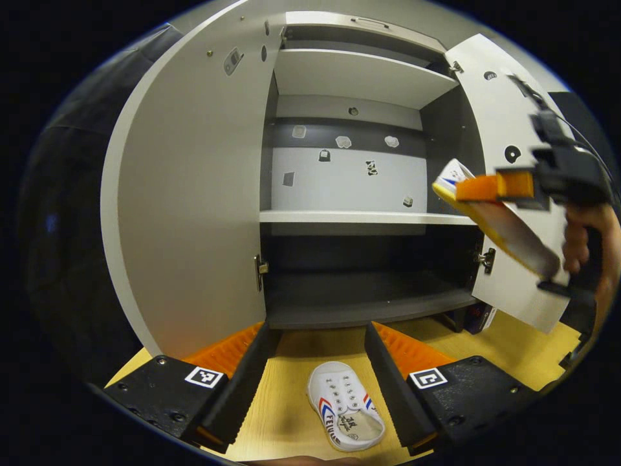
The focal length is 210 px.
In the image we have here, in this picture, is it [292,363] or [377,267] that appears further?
[377,267]

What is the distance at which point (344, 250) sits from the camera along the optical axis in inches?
22.71

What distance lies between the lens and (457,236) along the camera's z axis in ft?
1.372

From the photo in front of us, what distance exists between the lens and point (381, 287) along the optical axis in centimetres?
44.3

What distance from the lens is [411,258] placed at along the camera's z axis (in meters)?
0.590

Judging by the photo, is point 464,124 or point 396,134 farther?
point 396,134

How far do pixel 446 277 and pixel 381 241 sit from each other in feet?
0.736

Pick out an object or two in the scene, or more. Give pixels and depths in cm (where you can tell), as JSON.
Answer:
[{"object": "open shoe cabinet", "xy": [352, 217], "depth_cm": 30.4}, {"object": "white shoe", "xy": [345, 414]}]

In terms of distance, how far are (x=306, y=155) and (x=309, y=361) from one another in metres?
0.562

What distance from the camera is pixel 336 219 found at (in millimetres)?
303

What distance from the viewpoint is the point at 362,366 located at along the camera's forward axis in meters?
0.312

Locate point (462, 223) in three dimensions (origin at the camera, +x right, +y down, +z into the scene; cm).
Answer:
(28.1, -2.0, 30.7)

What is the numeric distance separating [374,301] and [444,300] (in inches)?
6.24

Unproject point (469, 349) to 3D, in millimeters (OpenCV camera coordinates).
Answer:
(362, 308, 292)

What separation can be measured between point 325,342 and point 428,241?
1.456 ft

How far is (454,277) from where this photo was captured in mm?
416

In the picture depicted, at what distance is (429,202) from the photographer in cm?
56.4

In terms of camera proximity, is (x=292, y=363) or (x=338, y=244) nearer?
(x=292, y=363)
